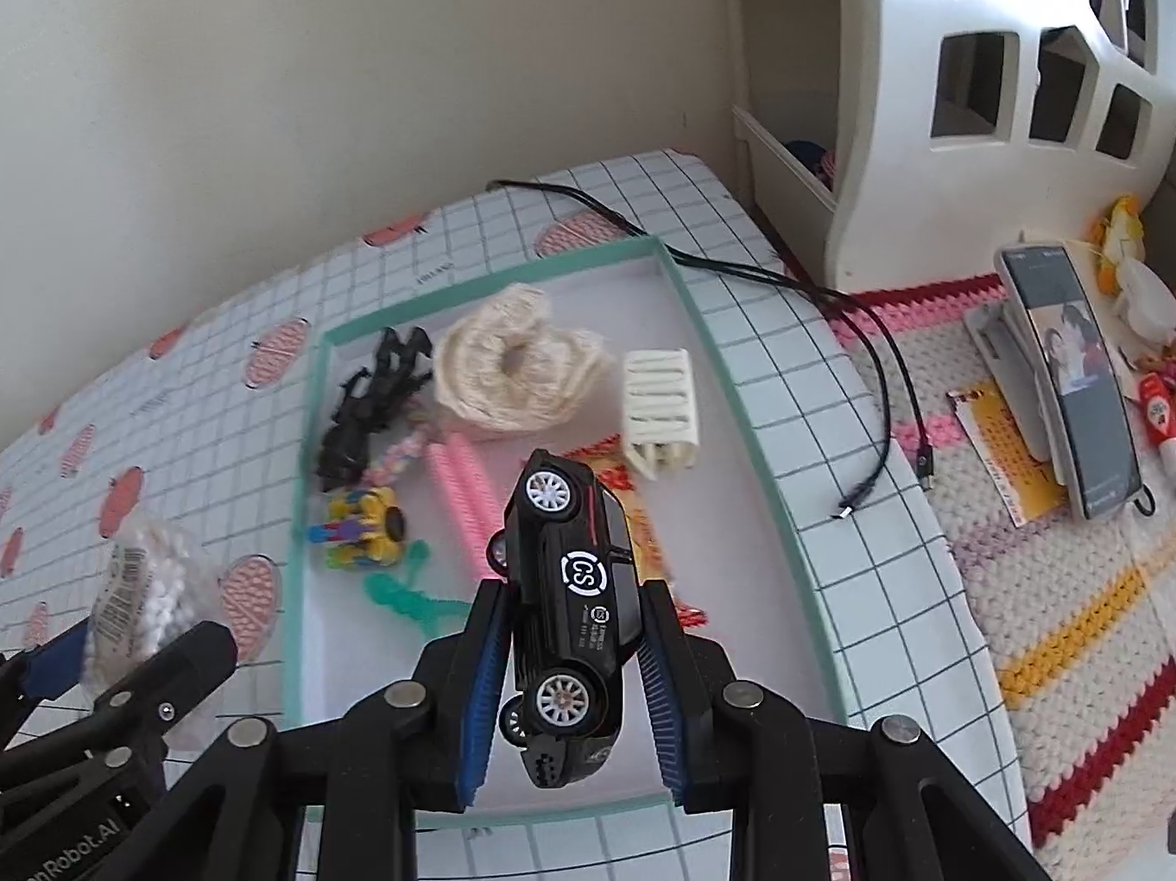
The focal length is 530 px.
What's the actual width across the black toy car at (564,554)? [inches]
1.0 in.

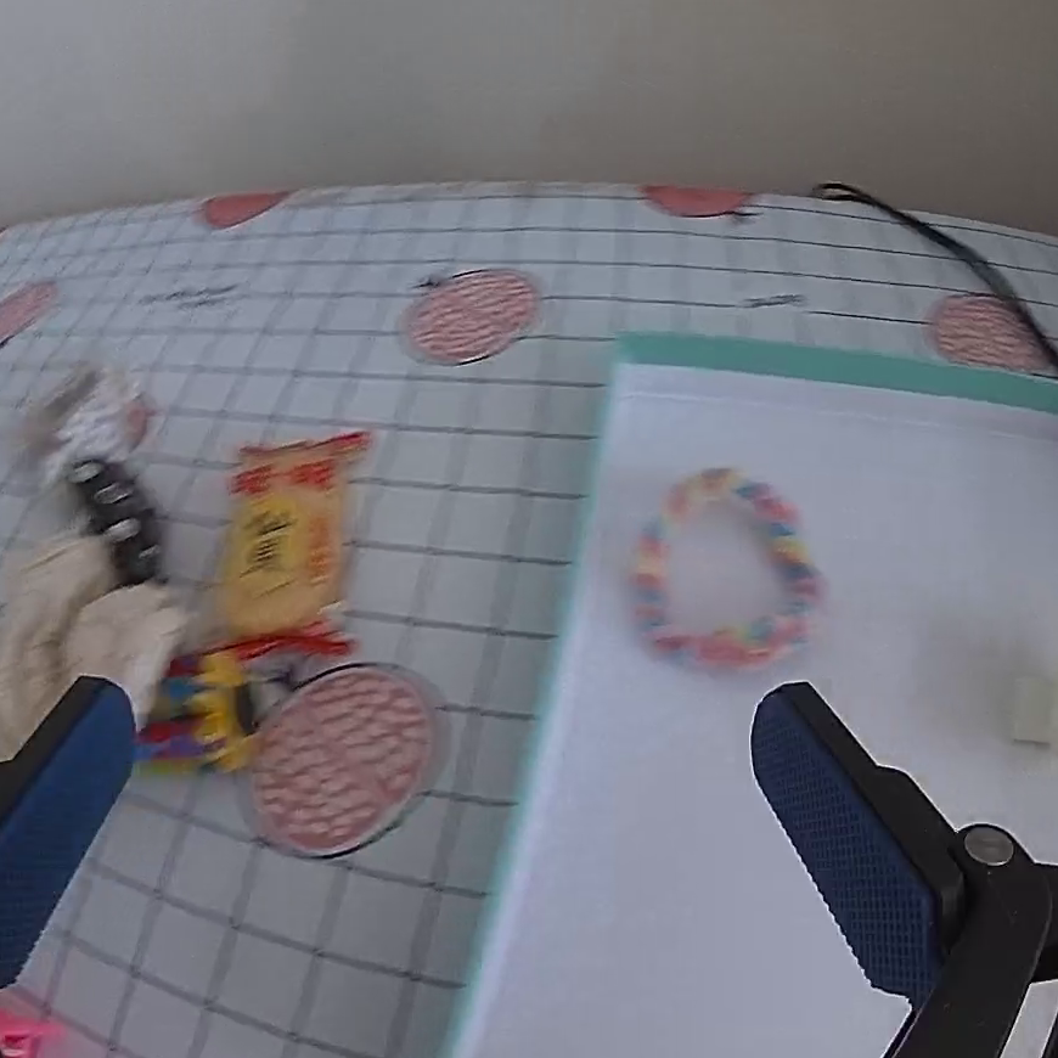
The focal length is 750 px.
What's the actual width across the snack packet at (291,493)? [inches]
1.7 in.

